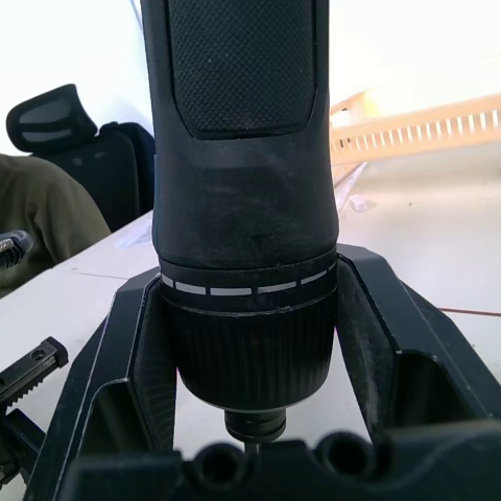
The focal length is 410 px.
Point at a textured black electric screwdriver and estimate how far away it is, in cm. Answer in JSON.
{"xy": [245, 214], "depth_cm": 7.1}
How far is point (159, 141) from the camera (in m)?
0.073
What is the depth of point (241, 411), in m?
0.083
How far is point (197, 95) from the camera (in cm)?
6.7
